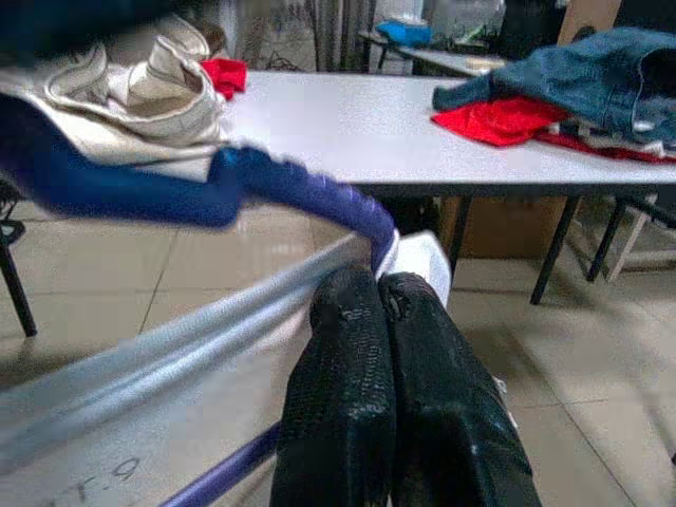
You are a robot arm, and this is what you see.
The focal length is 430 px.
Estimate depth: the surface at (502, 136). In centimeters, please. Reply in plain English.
I'd say 60.9 centimetres.

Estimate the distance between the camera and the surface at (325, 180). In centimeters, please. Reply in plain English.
That's 9.0 centimetres.

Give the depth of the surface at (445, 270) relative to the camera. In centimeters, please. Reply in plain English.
About 11.2 centimetres from the camera.

